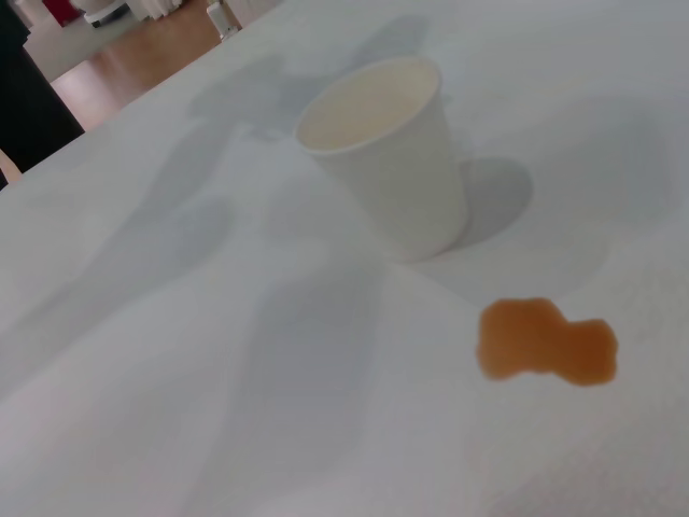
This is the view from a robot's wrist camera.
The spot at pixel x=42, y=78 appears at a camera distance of 1.098 metres.
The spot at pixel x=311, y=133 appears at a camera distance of 0.328 metres.
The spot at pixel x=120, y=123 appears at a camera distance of 0.686 metres.
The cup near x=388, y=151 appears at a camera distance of 0.291 metres.
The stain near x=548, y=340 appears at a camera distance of 0.273 metres.
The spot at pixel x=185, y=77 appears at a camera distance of 0.700 metres.
